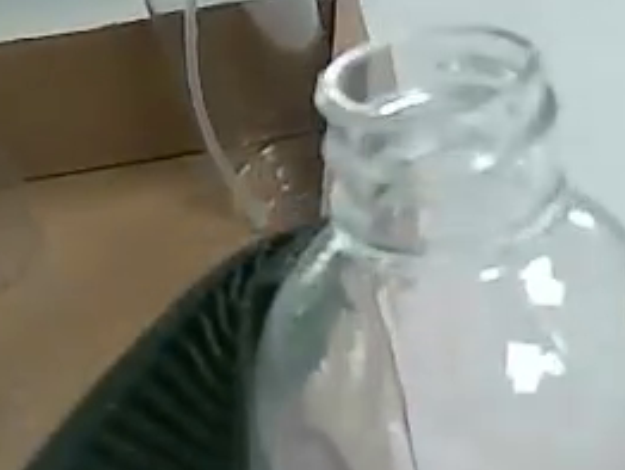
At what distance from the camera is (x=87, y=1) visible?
0.53 metres

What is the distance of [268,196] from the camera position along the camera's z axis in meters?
0.34

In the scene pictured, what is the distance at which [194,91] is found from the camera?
1.051 ft

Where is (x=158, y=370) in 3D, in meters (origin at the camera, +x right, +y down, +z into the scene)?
(-0.015, 0.013, 0.112)

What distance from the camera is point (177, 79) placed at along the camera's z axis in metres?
0.32

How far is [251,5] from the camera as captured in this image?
0.974ft

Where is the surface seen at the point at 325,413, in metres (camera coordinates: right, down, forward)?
(0.002, 0.019, 0.117)

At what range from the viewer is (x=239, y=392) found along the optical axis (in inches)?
4.46

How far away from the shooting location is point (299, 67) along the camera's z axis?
1.042ft

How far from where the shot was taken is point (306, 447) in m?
0.12

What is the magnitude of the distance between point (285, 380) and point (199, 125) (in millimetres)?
221
